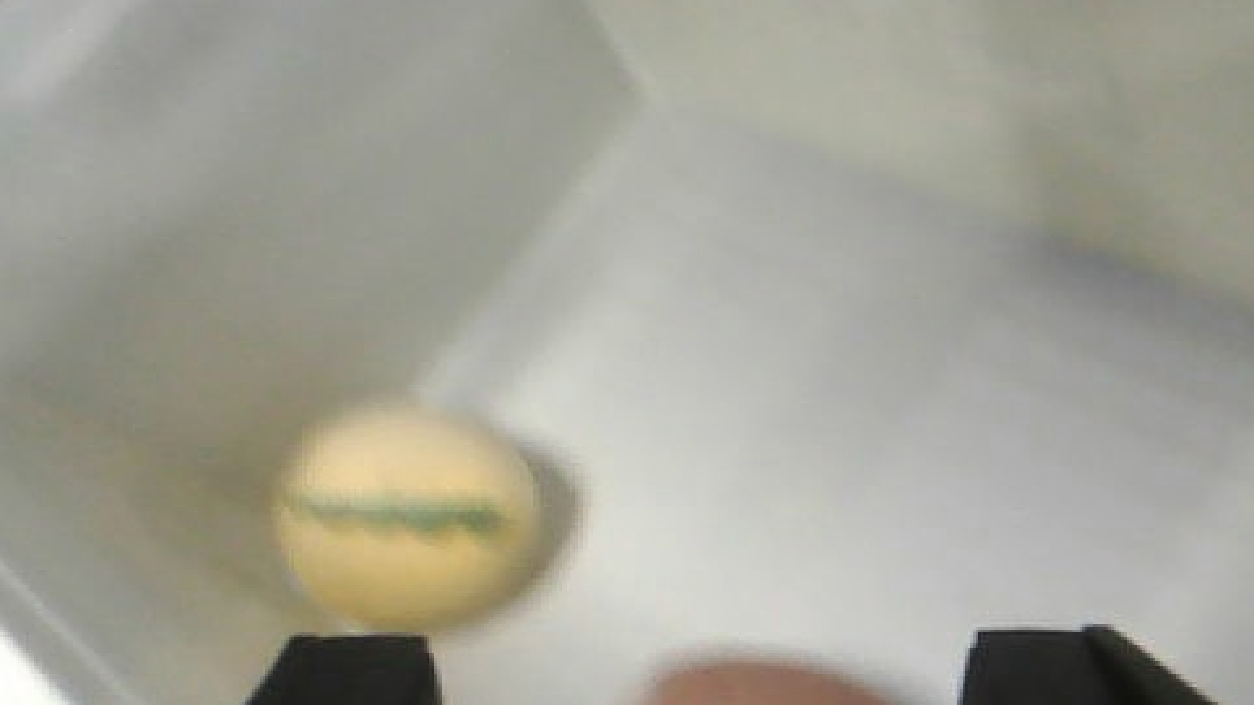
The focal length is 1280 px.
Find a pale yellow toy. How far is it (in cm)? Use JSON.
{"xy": [404, 508], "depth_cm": 42.5}
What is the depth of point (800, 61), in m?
0.45
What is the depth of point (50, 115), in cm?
38.8
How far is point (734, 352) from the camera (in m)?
0.47
